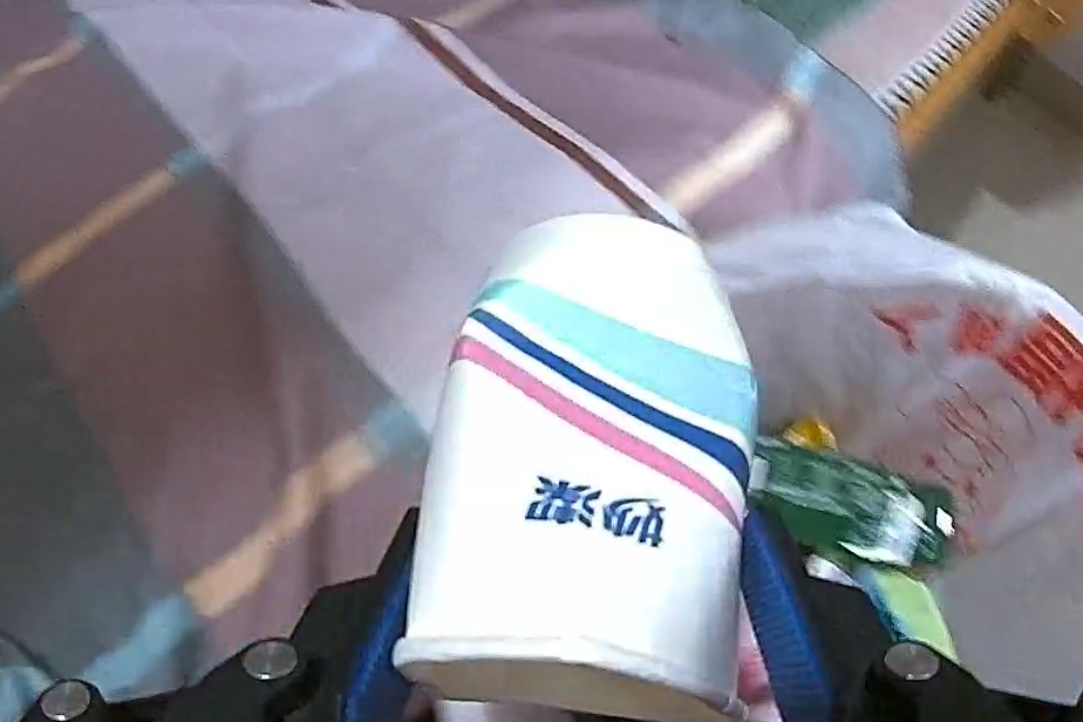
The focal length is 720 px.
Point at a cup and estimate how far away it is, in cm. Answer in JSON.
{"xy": [590, 483], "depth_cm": 9.8}
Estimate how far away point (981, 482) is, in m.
0.300
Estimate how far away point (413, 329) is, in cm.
29.0
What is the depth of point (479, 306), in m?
0.118
